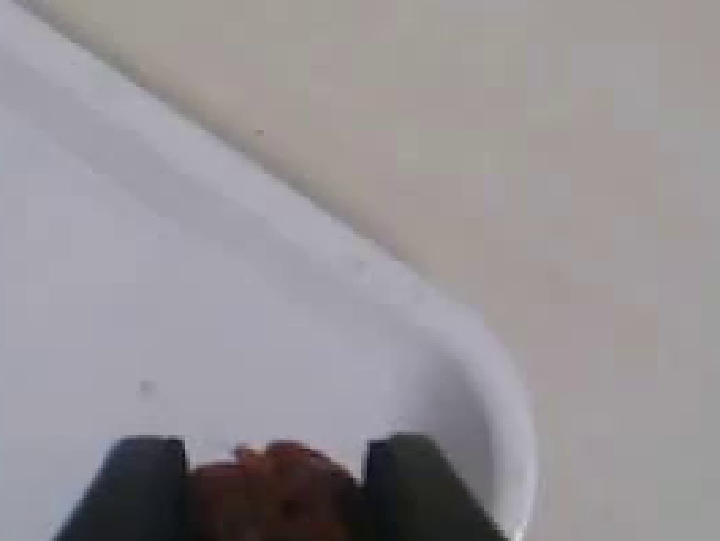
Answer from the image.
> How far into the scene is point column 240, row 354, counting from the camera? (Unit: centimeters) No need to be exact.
Approximately 23 cm
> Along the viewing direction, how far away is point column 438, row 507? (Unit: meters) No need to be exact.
Approximately 0.10 m
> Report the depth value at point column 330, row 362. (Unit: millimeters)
Approximately 231 mm
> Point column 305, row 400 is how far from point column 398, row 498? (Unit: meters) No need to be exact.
Approximately 0.13 m
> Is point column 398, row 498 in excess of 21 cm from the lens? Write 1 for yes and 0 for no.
0
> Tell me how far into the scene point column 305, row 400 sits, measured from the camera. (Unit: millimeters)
Approximately 231 mm
